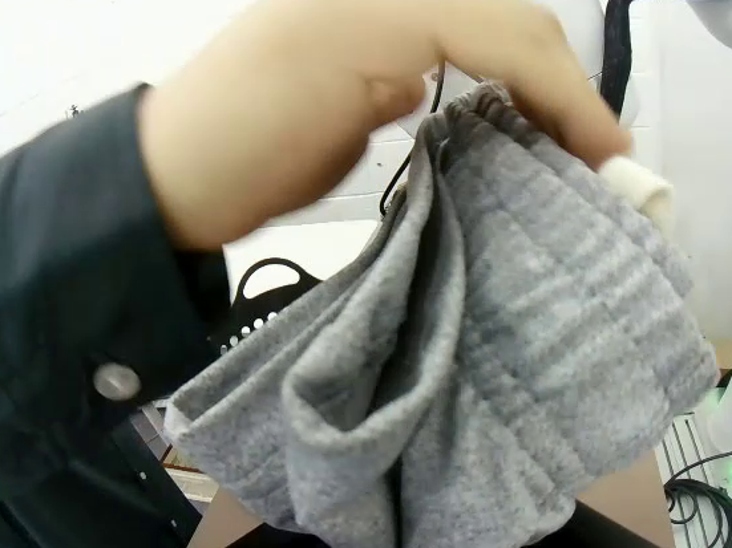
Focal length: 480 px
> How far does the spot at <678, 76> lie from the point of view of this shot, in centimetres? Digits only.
125.9
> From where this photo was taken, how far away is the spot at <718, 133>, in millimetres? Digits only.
1294
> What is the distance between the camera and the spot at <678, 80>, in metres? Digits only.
1.265
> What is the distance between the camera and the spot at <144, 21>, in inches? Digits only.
62.0
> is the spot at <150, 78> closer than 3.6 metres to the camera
yes
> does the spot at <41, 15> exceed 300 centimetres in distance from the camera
no
